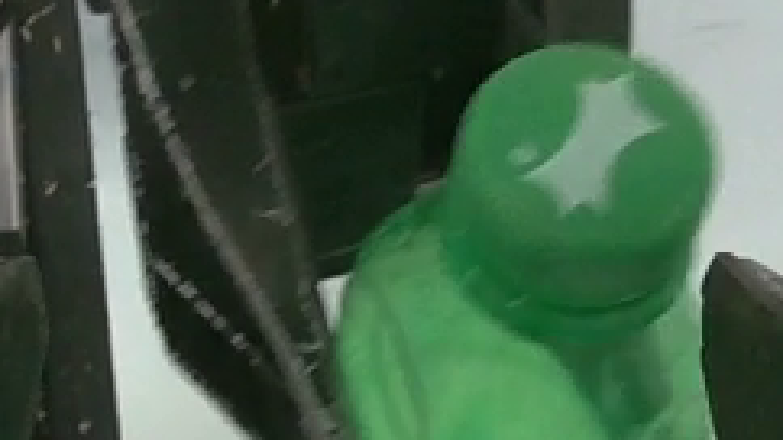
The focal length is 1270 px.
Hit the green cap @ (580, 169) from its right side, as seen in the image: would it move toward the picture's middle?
yes
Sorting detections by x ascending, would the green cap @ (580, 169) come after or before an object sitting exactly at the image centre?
after
